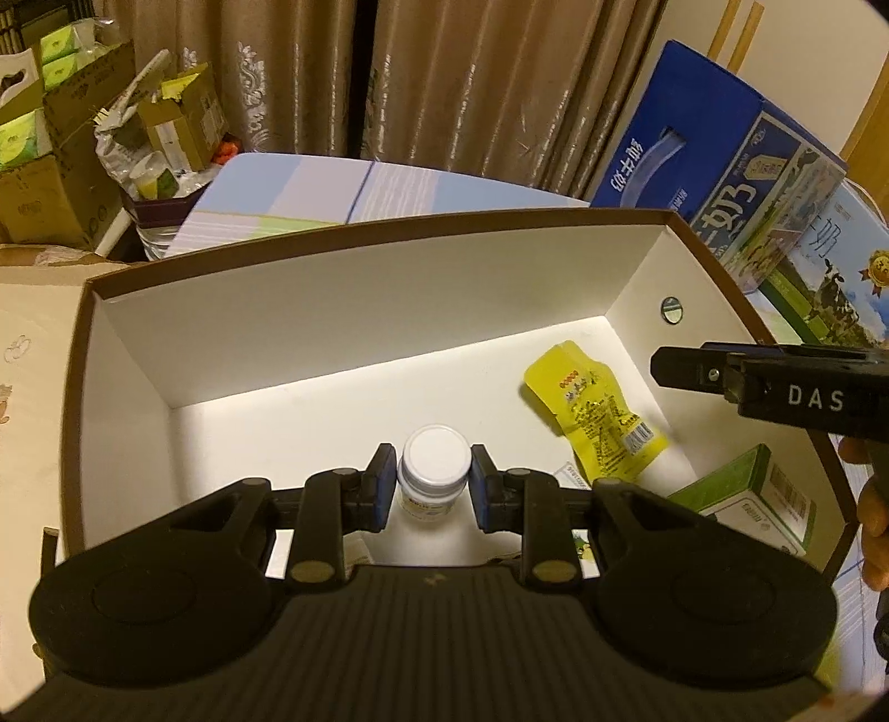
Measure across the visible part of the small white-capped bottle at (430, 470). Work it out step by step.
True size: about 2.3 cm
Opposite edges: (398, 464), (467, 478)
Apparent size = sqrt((467 - 398)^2 + (478 - 464)^2) = 70 px
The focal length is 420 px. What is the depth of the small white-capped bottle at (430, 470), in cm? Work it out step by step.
Depth = focal length * true size / apparent size = 420 * 2.3 / 70 = 13.8 cm
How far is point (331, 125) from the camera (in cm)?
115.3
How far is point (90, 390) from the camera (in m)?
0.118
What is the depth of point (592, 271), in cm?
26.5
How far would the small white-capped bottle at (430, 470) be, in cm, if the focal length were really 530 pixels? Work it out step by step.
Depth = focal length * true size / apparent size = 530 * 2.3 / 70 = 17.4 cm
